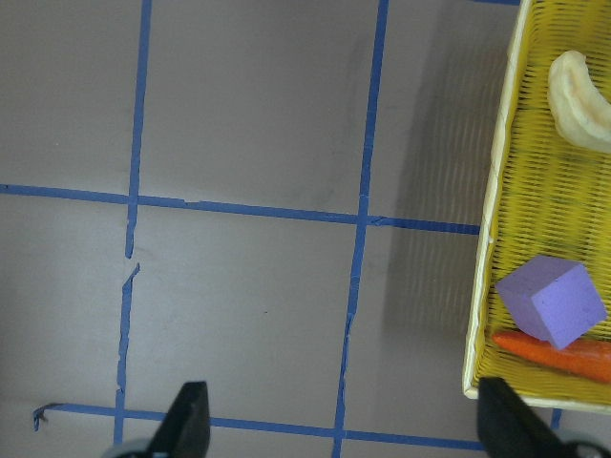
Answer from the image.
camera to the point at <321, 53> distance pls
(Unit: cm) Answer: 45.7
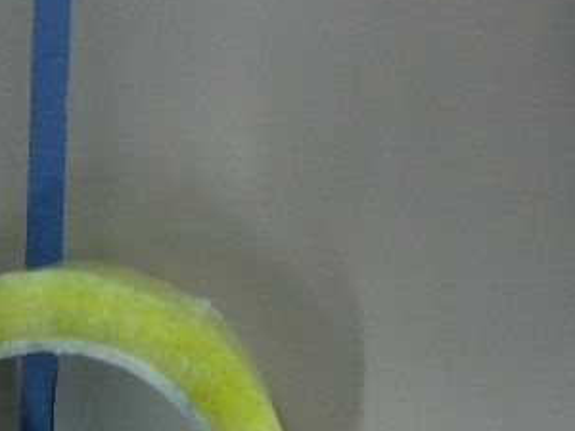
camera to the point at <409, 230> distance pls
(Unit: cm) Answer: 24.3
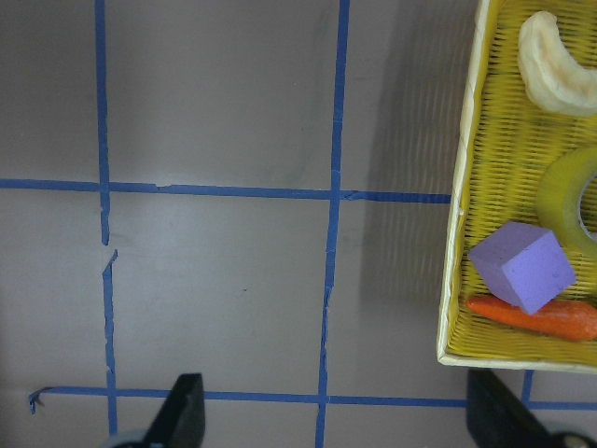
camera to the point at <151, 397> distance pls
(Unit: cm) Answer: 50.5
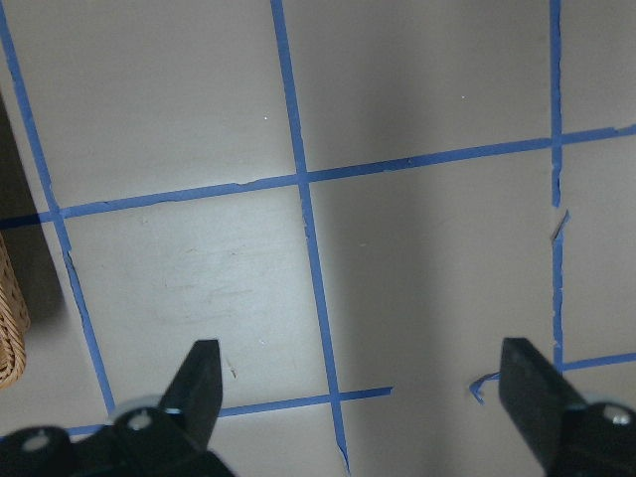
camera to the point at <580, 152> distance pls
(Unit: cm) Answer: 43.2
